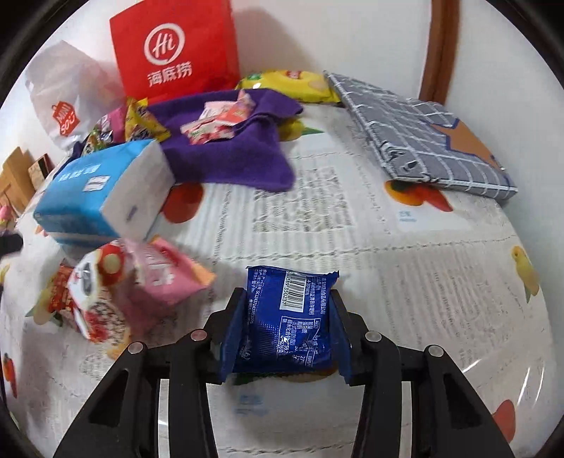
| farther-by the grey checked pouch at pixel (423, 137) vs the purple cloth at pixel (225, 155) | 56 mm. |
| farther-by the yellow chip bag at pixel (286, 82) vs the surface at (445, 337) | 207 mm. |
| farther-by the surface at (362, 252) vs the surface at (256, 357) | 51 mm. |
